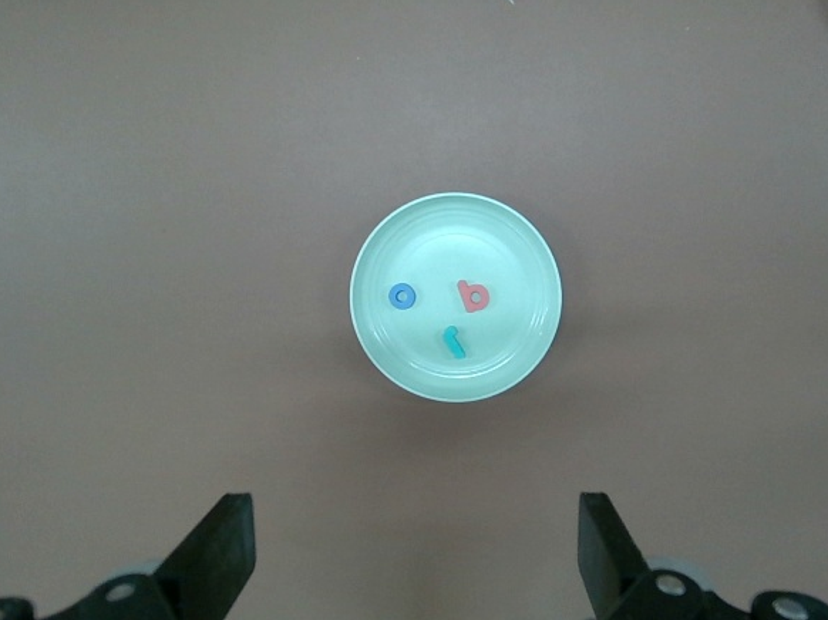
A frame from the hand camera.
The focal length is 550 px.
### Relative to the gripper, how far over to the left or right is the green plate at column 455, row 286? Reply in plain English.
Taken left-right from the claw, the green plate at column 455, row 286 is located 1.3 cm to the right.

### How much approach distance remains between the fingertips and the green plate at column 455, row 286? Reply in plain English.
Only counting the approach direction, the green plate at column 455, row 286 is forward of the fingertip plane by 37.3 cm.

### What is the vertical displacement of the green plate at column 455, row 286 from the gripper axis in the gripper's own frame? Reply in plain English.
According to the wrist camera, the green plate at column 455, row 286 sits relative to the claw's center line at 3.9 cm up.

